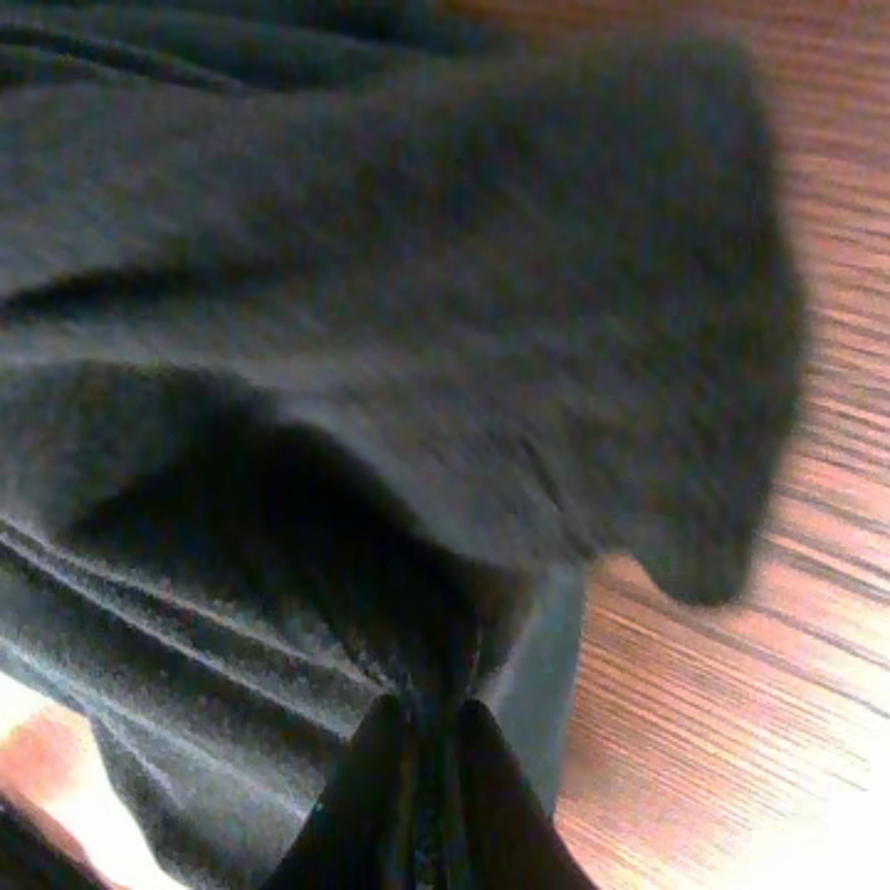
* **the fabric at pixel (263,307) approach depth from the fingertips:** 2.3 in.
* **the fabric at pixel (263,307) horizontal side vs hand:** Left.
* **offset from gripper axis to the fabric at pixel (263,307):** Left 1.1 in; up 1.4 in.
